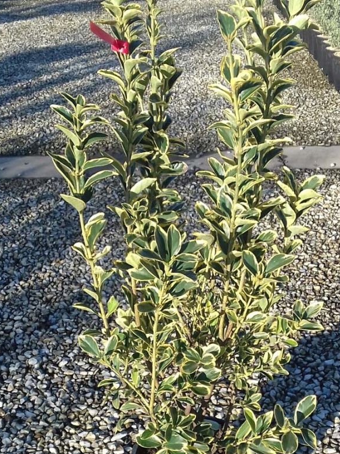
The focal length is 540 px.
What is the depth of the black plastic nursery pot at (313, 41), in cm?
747.7
